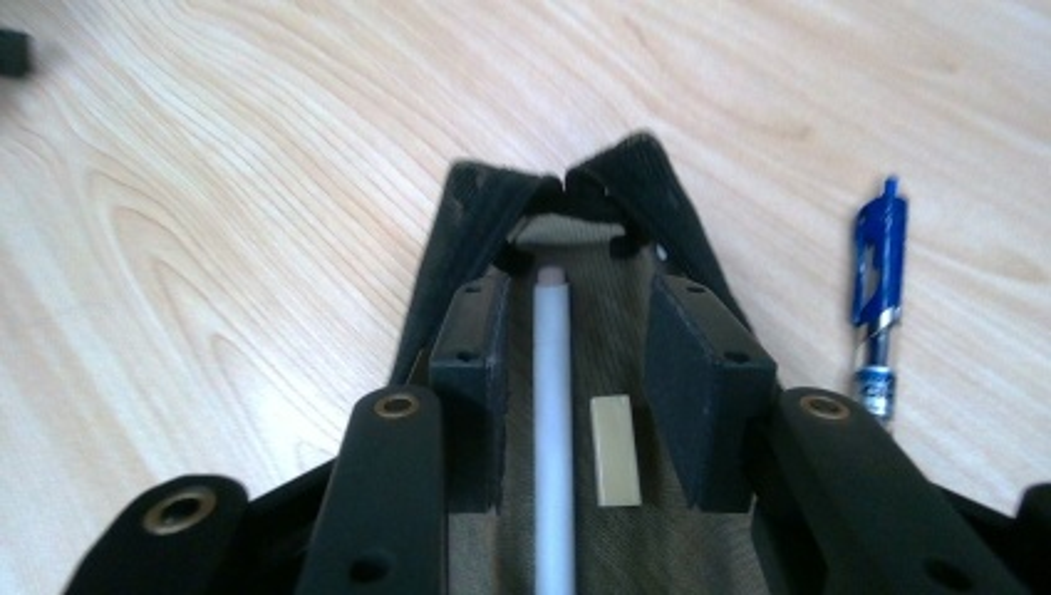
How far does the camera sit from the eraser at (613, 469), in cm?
16.1 centimetres.
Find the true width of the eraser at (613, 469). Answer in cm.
1.2 centimetres.
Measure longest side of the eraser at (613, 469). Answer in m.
0.031 metres.
